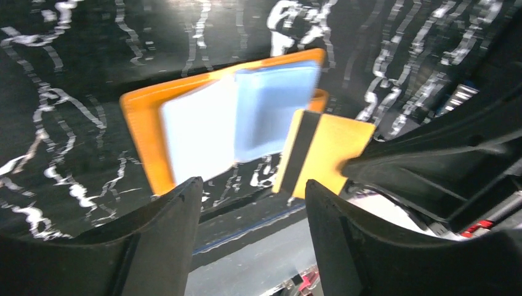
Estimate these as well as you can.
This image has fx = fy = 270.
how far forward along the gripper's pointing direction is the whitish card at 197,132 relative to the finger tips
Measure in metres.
0.05 metres

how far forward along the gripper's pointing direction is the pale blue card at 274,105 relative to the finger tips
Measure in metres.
0.09 metres

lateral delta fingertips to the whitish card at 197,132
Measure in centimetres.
left 4 centimetres

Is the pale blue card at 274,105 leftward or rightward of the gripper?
right

